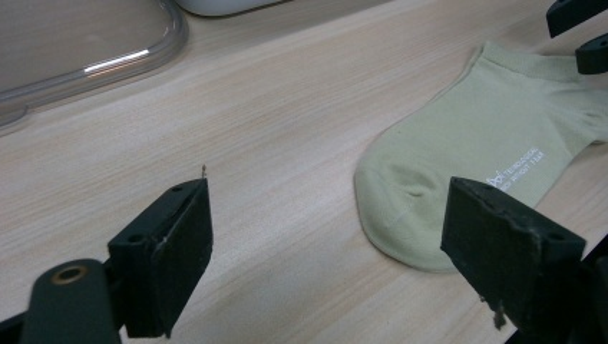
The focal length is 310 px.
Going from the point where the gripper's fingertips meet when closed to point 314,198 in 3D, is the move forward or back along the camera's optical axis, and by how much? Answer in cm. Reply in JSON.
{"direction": "forward", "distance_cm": 3.7}

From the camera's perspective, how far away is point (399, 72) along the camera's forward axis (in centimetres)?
20.2

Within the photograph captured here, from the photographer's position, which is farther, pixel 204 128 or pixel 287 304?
pixel 204 128

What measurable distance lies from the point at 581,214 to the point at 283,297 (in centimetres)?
16.1

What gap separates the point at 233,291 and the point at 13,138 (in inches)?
5.15

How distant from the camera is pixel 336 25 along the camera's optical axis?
0.221 metres

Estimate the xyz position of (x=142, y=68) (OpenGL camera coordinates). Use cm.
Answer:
(-9.3, 6.0, -17.9)

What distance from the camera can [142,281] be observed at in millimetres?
62

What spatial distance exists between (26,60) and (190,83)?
0.090 m

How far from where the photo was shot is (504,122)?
19.0cm

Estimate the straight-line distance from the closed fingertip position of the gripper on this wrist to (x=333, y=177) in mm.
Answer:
45

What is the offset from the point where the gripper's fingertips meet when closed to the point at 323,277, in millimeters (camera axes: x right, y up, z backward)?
(-1, -37, -19)

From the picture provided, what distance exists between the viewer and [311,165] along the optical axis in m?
0.160

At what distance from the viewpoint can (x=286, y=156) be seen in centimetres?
16.1

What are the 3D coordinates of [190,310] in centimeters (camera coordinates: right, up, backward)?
(-4.4, -5.4, -12.0)

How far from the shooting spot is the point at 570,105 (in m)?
0.204

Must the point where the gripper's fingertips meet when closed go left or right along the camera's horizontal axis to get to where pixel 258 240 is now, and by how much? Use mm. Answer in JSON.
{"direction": "left", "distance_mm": 30}

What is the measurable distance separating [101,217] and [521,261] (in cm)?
15.1

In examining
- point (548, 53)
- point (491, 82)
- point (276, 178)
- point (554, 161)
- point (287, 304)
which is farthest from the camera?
point (548, 53)

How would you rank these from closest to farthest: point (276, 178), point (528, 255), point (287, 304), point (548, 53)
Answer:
point (528, 255) < point (287, 304) < point (276, 178) < point (548, 53)

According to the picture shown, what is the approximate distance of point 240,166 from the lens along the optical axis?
15.5cm

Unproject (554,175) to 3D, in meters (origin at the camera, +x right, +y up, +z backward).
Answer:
(0.140, -0.002, -0.173)

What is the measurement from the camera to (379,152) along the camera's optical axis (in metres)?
0.168

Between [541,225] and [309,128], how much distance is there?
0.122m

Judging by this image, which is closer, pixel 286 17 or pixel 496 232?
pixel 496 232

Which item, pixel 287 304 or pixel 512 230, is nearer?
pixel 512 230
